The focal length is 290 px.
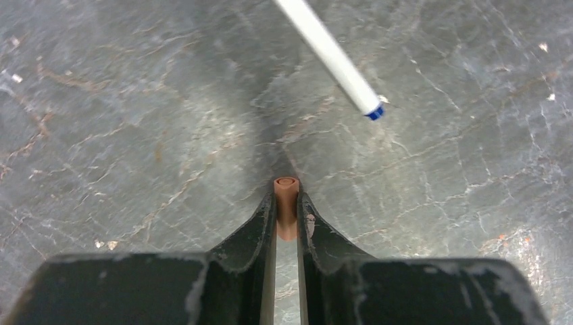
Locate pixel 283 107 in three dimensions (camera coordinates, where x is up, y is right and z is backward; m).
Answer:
(0.026, -0.004, -0.136)

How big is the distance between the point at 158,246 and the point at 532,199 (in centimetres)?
20.4

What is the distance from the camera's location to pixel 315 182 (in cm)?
14.9

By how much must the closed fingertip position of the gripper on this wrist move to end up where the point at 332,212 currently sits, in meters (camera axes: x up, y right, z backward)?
(-0.008, 0.024, -0.006)

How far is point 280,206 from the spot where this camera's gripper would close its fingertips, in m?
0.008

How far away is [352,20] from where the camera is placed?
12.3 centimetres

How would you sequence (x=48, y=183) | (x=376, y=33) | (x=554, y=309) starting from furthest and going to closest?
(x=554, y=309) → (x=48, y=183) → (x=376, y=33)

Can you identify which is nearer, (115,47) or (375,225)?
(115,47)

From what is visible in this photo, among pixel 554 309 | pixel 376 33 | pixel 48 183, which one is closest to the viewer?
pixel 376 33

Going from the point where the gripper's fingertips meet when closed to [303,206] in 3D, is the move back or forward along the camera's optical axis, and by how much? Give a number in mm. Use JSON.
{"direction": "back", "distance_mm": 27}

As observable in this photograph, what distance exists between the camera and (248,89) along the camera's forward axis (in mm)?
132

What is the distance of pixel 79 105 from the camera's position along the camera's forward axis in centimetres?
13.4

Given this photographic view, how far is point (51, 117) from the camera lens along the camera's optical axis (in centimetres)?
13.5

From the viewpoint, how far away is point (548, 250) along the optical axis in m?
0.166

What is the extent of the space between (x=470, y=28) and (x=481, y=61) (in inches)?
0.61

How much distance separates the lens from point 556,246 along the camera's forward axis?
0.165m

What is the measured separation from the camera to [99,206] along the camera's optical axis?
0.152 m

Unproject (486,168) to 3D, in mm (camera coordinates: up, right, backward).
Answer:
(-3, 99, -148)

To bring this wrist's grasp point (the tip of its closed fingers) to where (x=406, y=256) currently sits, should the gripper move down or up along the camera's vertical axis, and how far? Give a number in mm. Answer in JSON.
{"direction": "down", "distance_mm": 34}

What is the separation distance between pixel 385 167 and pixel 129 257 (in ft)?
0.428

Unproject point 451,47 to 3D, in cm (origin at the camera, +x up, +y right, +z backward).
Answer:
(5.1, 7.0, -12.7)

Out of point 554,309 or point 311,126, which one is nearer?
point 311,126

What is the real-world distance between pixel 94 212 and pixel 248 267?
13.2 centimetres

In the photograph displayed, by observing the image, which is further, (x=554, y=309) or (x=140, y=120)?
(x=554, y=309)

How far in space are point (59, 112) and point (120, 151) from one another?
0.031m

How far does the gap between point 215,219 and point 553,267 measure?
0.649ft

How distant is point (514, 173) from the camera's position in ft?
0.488
